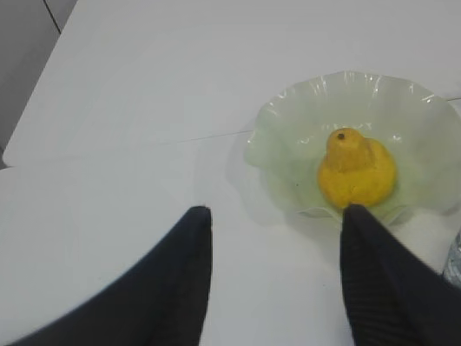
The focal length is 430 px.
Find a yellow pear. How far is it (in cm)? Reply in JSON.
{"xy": [356, 173], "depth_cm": 38.3}
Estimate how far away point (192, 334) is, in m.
0.096
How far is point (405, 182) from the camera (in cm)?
43.7
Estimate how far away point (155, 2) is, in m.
0.833
